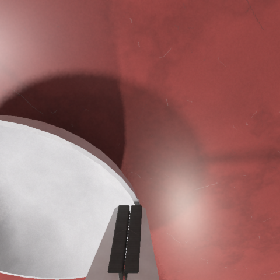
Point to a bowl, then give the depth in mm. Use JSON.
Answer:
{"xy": [37, 198], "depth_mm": 192}

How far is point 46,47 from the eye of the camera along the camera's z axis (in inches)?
4.93

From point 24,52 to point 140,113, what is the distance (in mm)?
75

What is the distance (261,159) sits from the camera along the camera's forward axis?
6.35 inches

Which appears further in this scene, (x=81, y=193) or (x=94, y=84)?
(x=81, y=193)

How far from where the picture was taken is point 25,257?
19.7 cm

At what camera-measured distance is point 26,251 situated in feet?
0.651

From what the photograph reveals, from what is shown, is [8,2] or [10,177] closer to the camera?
[8,2]

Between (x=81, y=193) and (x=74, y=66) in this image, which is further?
(x=81, y=193)

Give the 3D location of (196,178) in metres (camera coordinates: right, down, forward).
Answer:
(0.047, 0.032, 0.176)

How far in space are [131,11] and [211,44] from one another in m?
0.047

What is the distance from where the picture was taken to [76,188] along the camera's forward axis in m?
0.183

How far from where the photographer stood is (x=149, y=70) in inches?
5.06

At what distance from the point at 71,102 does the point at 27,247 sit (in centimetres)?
14.4

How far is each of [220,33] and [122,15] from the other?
5.3cm

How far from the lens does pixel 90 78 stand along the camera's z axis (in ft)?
0.439

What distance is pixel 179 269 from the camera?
0.861 ft

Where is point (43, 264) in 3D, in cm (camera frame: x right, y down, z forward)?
(-8.5, 11.0, 19.7)
